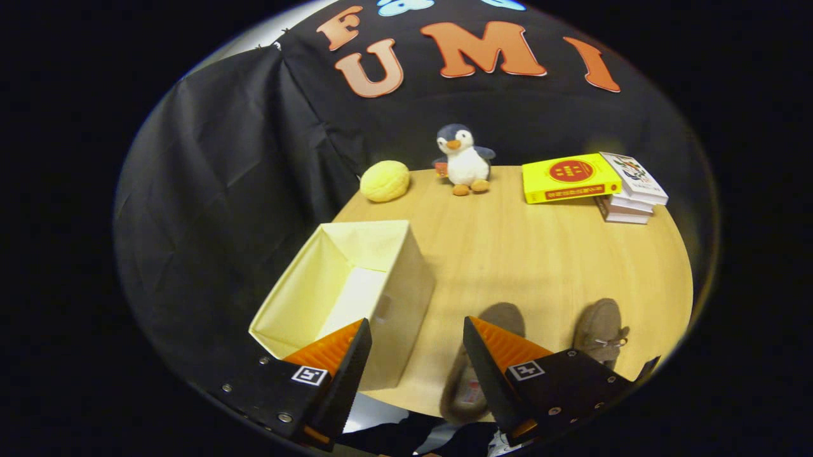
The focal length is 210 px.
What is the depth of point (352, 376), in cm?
8.2
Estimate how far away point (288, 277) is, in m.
0.298
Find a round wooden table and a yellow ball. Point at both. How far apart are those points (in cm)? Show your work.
Round wooden table: pixel (540, 254), depth ~ 35.4 cm
Yellow ball: pixel (385, 181), depth ~ 58.8 cm
Offset in the image plane ~ 40.1 cm
Depth offset = 58.8 - 35.4 = 23.4 cm
Distance = sqrt(offset in the image plane**2 + depth offset**2) = sqrt(40.1**2 + 23.4**2) = 46.4 cm
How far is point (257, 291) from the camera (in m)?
0.731
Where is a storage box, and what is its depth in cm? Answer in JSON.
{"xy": [356, 285], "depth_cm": 41.5}
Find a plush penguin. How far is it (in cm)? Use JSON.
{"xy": [465, 160], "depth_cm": 51.4}
